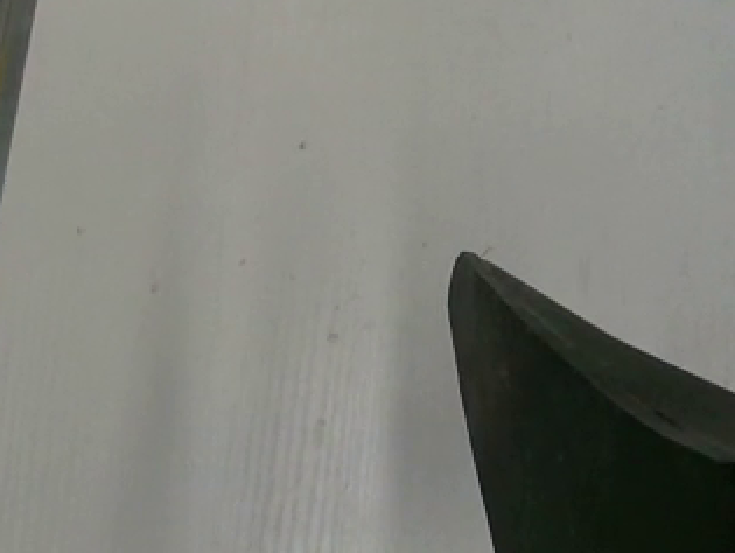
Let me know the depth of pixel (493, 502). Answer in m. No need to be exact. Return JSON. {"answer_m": 0.13}
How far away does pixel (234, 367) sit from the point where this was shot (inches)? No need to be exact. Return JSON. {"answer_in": 12}
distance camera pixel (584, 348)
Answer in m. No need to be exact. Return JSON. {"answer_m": 0.11}
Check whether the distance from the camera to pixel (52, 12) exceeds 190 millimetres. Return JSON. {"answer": true}
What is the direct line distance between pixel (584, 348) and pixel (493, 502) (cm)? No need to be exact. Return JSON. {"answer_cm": 3}
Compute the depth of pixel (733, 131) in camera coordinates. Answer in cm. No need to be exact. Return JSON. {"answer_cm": 28}
